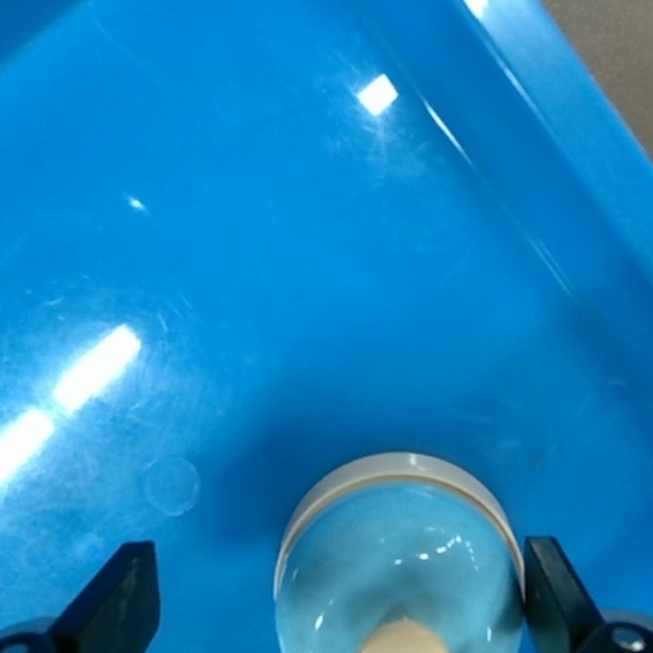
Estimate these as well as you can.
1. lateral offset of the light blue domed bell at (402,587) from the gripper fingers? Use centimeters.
right 1.5 centimeters
